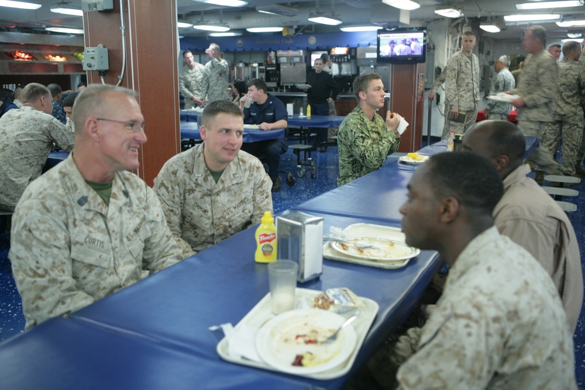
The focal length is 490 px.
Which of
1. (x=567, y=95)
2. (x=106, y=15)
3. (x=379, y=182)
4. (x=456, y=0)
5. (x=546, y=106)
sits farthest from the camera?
(x=456, y=0)

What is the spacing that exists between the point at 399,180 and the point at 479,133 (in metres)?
1.39

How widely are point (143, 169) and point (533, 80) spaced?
14.6 feet

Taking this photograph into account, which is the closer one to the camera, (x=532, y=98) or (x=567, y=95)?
(x=532, y=98)

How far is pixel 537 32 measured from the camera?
18.2 feet

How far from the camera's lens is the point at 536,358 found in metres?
1.06

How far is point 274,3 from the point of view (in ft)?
36.9

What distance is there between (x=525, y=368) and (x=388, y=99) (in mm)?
11950

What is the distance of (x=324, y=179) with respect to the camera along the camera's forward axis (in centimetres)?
762

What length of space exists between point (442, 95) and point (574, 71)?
4733 millimetres

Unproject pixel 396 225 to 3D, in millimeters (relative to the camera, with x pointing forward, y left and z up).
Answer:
(2457, -525, -156)

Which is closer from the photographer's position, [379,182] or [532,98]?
[379,182]

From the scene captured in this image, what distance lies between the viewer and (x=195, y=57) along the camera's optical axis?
60.8ft

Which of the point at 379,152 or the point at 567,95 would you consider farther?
the point at 567,95

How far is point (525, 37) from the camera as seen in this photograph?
5672 mm

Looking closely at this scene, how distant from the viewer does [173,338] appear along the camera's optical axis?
136 cm

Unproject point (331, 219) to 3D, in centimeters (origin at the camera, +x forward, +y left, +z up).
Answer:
(256, -20, -13)

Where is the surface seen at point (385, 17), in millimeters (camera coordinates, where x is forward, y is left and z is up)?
(11156, -2116, 4058)

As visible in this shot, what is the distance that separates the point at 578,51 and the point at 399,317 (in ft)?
24.4

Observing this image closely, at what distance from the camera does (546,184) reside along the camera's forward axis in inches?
273

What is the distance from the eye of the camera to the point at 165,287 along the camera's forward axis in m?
1.71

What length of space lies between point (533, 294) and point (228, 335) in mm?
756

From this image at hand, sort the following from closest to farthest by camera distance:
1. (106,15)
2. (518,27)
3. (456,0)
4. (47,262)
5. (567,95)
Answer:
(47,262) → (106,15) → (567,95) → (456,0) → (518,27)
